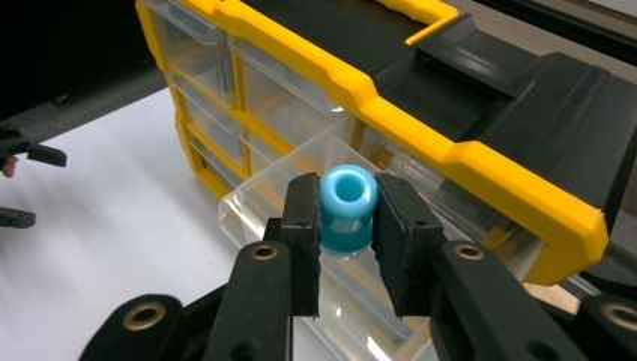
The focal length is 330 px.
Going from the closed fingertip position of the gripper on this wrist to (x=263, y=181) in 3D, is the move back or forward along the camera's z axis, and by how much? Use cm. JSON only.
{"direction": "forward", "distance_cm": 5.1}

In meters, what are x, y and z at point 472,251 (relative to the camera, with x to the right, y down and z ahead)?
(0.034, 0.016, 0.071)

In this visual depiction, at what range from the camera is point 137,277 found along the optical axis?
41.1cm

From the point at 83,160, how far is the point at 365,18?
0.49m

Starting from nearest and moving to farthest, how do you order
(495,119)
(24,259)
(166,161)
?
(495,119) → (24,259) → (166,161)

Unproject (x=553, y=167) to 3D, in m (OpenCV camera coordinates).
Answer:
(0.110, -0.006, 0.152)

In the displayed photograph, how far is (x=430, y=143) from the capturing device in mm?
166

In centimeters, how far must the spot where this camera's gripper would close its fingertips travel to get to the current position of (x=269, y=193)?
6.7

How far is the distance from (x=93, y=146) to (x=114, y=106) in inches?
39.62

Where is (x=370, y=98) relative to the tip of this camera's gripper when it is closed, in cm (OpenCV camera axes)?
(2.0, -5.2, 7.0)

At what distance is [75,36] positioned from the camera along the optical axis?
3.942 ft

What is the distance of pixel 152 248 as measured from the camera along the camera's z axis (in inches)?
17.14

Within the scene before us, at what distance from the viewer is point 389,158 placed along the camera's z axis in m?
0.21

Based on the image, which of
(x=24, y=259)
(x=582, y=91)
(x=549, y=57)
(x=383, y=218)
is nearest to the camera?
(x=383, y=218)

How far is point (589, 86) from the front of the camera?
199 millimetres

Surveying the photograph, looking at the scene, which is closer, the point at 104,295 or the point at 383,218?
the point at 383,218

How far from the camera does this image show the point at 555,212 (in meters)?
0.14

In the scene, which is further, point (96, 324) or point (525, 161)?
point (96, 324)

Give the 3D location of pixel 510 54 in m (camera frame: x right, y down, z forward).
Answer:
(0.135, -0.088, 0.229)

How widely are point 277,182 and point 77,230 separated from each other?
41.4 centimetres

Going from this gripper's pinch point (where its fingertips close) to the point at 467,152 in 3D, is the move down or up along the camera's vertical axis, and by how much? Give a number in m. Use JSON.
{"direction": "up", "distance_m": 0.020}

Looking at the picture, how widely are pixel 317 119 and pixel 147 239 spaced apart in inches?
13.33

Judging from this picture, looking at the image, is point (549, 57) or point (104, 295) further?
point (104, 295)

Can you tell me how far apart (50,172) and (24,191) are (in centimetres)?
4.1

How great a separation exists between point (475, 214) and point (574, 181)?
49mm

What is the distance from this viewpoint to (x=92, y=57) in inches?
50.94

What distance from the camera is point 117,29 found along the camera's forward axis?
1287 mm
